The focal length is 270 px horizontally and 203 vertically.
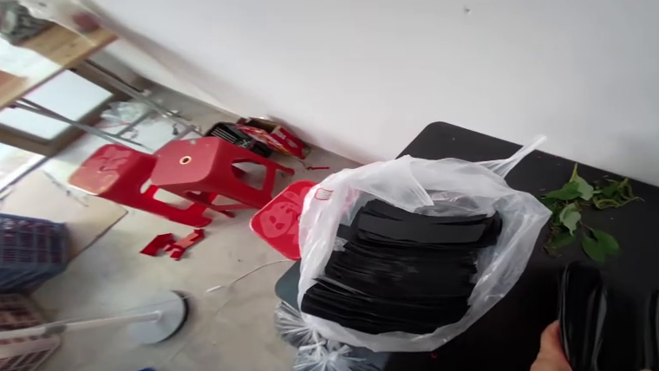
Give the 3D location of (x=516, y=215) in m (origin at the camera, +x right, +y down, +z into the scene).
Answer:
(0.298, 0.062, 0.382)

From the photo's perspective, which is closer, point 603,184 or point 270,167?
point 603,184

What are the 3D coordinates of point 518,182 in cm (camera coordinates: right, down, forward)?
(36.6, -1.1, 46.7)

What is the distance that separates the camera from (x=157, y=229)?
1.910m

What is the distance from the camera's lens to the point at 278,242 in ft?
3.165

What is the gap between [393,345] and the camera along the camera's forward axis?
372mm

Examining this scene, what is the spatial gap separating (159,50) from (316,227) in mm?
1481

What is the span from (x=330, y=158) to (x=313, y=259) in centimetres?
127.9

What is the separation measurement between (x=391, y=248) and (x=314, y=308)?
0.166m

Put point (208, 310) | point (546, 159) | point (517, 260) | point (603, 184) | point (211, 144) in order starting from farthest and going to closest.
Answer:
point (208, 310) → point (211, 144) → point (546, 159) → point (603, 184) → point (517, 260)

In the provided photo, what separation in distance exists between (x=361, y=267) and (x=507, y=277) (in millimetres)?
230

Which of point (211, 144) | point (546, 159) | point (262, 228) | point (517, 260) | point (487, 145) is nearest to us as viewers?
point (517, 260)

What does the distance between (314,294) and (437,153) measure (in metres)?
0.439

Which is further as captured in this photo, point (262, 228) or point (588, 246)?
point (262, 228)

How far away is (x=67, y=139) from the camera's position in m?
2.401

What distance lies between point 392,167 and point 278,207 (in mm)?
692

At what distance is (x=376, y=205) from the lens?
21.90 inches

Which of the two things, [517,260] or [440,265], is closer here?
[517,260]

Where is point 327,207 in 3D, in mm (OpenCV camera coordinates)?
(0, 47, 451)

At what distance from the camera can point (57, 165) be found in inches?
103.47

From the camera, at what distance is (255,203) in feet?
4.732

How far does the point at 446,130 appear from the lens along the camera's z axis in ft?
1.904

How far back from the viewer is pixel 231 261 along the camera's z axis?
63.26 inches
